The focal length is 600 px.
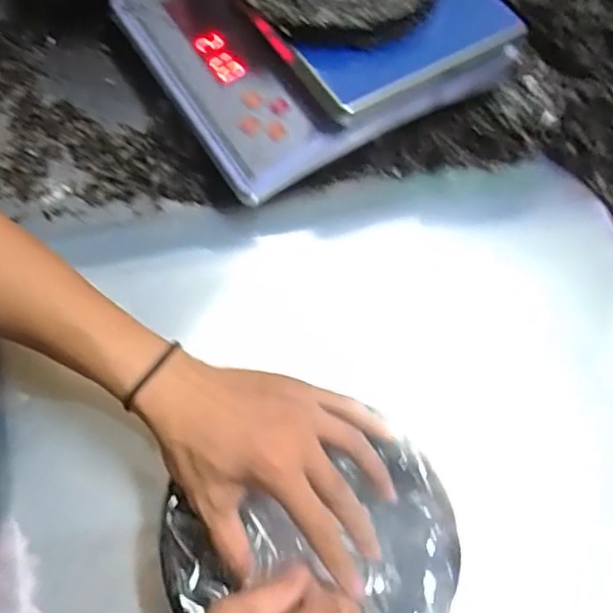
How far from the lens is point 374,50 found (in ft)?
1.68

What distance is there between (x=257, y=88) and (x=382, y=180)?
15.2cm

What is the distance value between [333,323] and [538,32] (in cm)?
36.4

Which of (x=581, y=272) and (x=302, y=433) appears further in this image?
(x=581, y=272)

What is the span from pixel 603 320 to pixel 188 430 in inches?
14.84

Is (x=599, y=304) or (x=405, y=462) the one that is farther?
(x=599, y=304)

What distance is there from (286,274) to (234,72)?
0.641ft

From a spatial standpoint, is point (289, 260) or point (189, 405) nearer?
point (189, 405)

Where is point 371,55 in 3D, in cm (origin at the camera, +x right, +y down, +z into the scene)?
(5.5, -21.7, 51.0)

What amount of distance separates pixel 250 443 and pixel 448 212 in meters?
0.33

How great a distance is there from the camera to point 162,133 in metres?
0.56

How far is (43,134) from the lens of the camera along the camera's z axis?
1.875 ft

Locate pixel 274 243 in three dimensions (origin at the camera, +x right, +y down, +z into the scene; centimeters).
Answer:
(-3.1, -6.0, 56.2)

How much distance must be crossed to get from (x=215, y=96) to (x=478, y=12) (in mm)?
252

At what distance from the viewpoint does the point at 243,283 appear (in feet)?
1.84

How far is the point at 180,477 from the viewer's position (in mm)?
361

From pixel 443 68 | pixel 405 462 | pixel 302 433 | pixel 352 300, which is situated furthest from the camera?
pixel 352 300

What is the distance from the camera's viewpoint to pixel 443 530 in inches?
15.23

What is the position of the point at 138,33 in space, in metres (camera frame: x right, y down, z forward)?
(-0.168, -0.272, 0.575)

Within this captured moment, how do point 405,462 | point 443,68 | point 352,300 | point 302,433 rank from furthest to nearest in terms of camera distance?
point 352,300 > point 443,68 > point 405,462 > point 302,433

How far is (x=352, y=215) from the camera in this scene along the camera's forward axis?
0.58 m

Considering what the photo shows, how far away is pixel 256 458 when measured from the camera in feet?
1.14

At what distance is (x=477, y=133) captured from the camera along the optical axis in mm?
612
